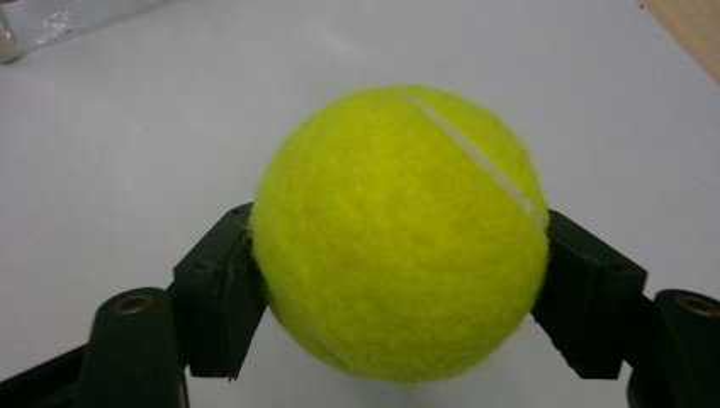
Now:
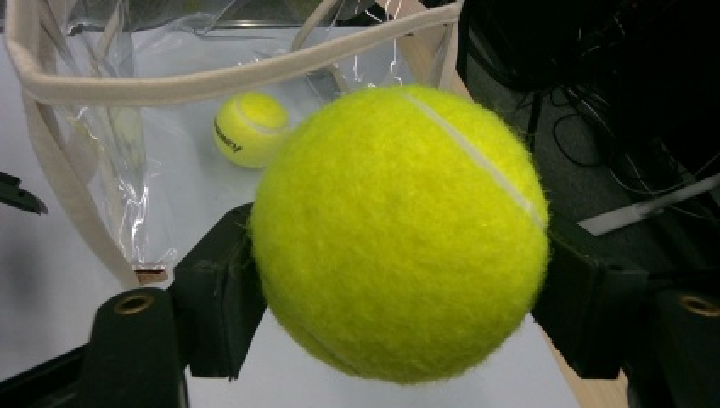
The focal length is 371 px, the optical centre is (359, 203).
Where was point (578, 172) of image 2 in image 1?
out of view
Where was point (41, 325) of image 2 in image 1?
out of view
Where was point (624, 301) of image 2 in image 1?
on the gripper
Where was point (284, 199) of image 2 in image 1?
moved
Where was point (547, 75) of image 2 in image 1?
out of view
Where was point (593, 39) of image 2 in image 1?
out of view
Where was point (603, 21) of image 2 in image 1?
out of view
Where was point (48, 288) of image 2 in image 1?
out of view
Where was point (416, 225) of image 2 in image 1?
moved
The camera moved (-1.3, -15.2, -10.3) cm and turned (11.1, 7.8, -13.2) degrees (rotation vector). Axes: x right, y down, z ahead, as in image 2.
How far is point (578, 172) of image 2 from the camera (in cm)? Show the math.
Same point in image 1: out of view, so can't triangulate
Depth by eye ~ 146.6 cm
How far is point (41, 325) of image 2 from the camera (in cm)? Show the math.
Same point in image 1: out of view, so can't triangulate
Depth by eye ~ 25.6 cm
